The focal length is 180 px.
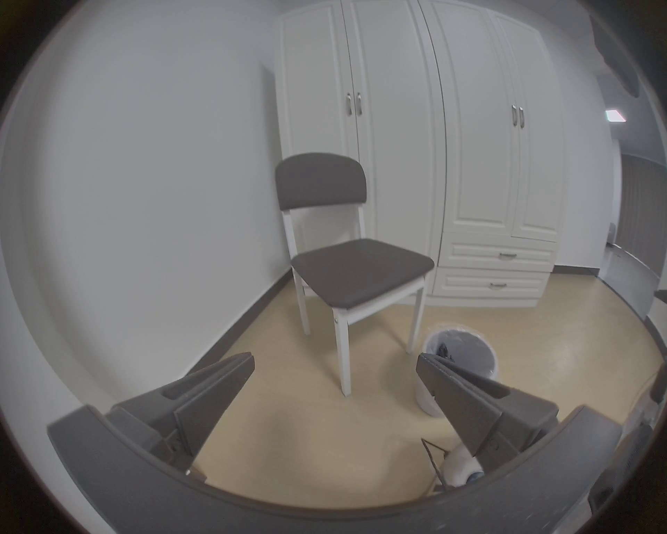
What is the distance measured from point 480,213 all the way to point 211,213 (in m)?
1.25

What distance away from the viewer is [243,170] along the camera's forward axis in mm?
841

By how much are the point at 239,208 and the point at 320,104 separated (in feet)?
2.16

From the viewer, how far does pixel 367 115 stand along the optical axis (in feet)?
2.14

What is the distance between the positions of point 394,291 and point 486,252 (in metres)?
0.70

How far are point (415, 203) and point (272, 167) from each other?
94.0cm

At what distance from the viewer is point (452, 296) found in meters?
0.91

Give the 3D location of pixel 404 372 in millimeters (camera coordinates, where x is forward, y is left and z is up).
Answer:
(625, -285, -421)

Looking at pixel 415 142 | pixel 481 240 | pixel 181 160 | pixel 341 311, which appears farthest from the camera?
pixel 481 240

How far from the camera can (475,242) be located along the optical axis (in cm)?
75.5

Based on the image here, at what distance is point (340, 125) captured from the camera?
69.8 centimetres

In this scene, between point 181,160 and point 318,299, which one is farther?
point 318,299

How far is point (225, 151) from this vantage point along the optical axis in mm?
703

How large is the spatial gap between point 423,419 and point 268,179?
1.43 m

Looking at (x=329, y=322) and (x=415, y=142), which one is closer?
(x=415, y=142)

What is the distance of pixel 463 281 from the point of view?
856 millimetres

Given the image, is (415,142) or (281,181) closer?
(281,181)

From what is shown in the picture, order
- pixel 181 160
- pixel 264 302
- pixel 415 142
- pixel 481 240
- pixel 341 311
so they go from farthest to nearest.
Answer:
pixel 264 302, pixel 481 240, pixel 415 142, pixel 181 160, pixel 341 311

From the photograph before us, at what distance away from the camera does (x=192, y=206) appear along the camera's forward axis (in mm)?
589

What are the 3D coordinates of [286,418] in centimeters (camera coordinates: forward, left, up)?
(49.3, 16.1, -52.0)

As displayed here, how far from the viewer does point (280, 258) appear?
4.198 feet

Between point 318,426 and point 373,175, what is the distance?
1020 mm

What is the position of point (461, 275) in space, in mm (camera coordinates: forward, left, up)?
(848, -701, -48)
